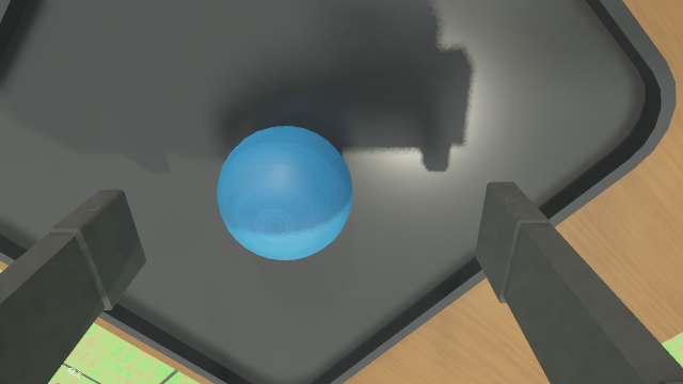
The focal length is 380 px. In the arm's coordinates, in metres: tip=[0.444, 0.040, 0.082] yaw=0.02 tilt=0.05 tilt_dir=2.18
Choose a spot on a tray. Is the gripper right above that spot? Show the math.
Tray: at (345, 81)
Spot straight below the gripper: (308, 219)
Gap right in the image ≈ 0.010 m
Gap up in the image ≈ 0.030 m
Image right, in the arm's axes = (cos(yaw), sin(yaw)) = (cos(0.02), sin(0.02)) = (1.000, 0.020)
Image up, in the arm's axes = (-sin(yaw), cos(yaw)) = (-0.020, 1.000)
Move = gap right × image right + gap up × image up = 0.010 × (1.000, 0.020) + 0.030 × (-0.020, 1.000) = (0.009, 0.030) m
Target = tip + move = (0.444, 0.040) + (0.009, 0.030) = (0.453, 0.070) m
Length of the move = √(0.009² + 0.030²) = 0.031 m
Lined up (within 0.02 m)? 0.031 ≥ 0.02, so no
